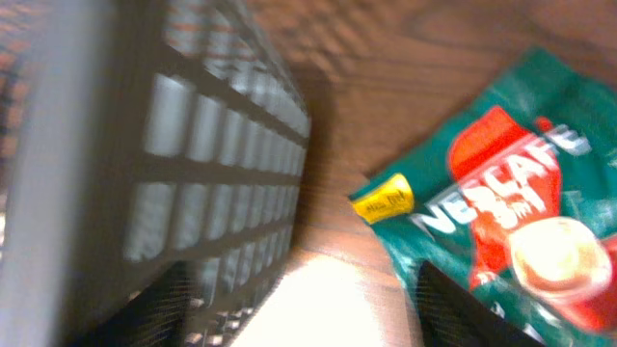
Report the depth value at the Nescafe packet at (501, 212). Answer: ~220 mm.
